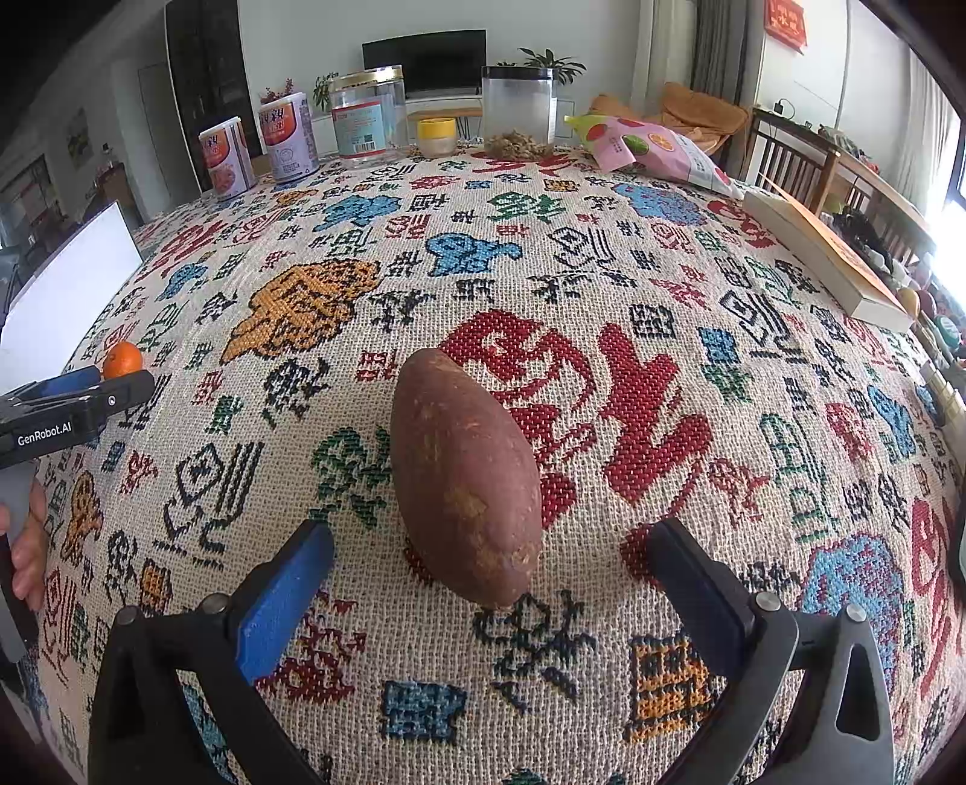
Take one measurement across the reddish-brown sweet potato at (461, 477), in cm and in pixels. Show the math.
True span ≈ 3.9 cm
Endpoints: (394, 484), (538, 470)
Span in pixels = √((538 - 394)² + (484 - 470)²) = 145 px
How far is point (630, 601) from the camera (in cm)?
9.6
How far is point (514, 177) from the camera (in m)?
0.298
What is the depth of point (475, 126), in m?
1.919
